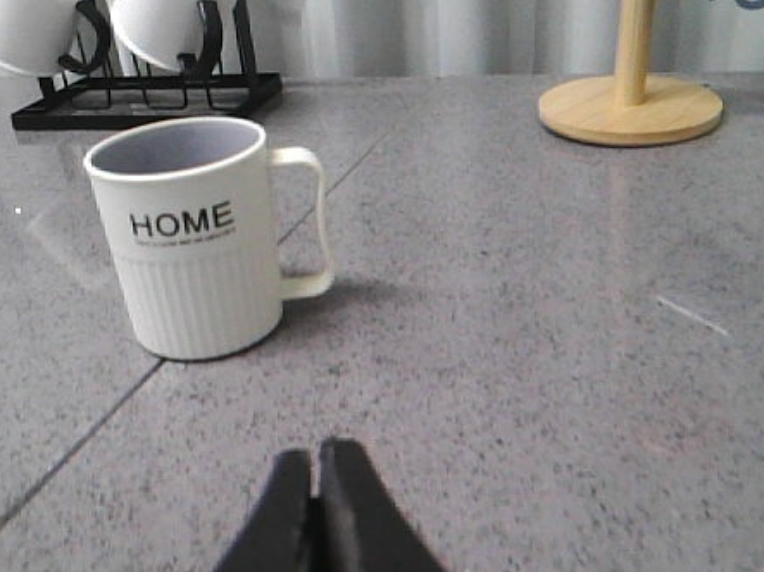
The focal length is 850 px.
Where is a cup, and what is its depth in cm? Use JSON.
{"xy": [180, 186], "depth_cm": 35.1}
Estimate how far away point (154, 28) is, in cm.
66.6
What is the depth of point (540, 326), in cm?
39.5
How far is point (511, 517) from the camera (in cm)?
29.0
